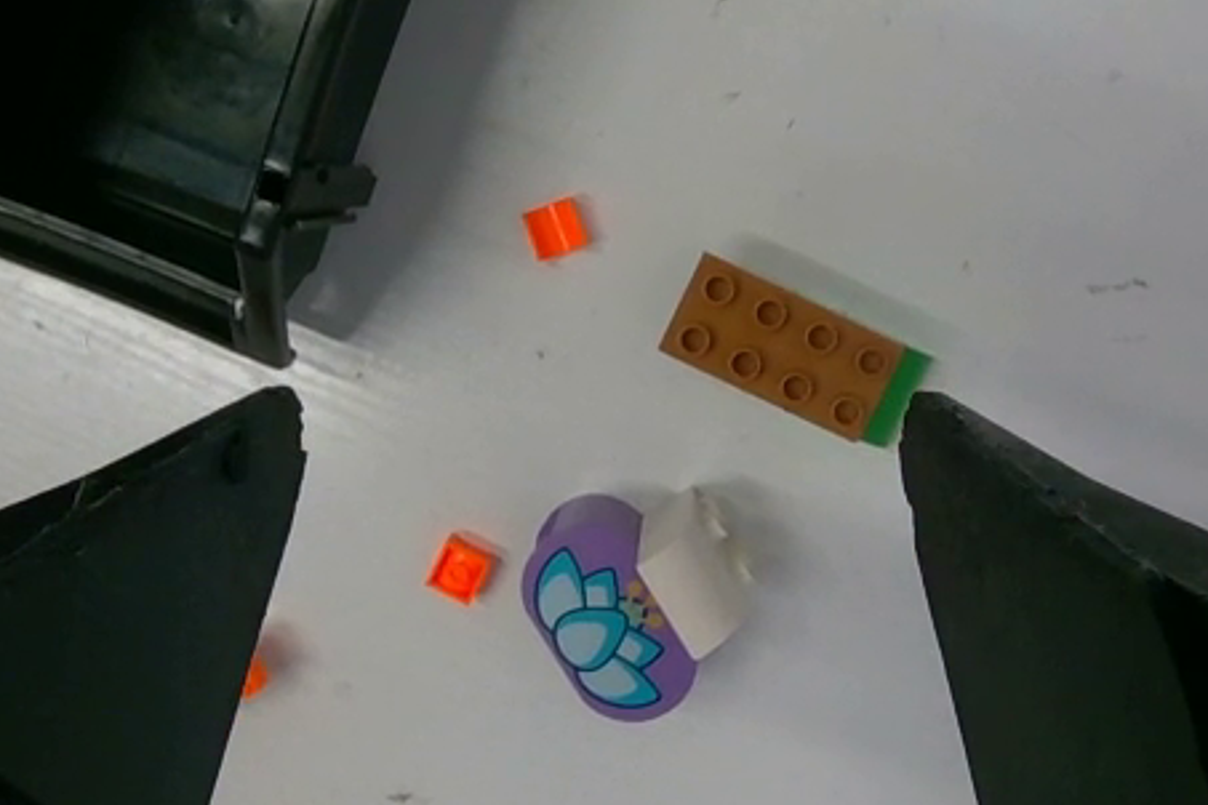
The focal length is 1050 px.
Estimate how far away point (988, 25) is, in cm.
31.8
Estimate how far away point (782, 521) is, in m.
0.333
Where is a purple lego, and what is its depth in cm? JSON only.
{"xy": [598, 619], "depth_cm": 30.6}
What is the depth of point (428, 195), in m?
0.329
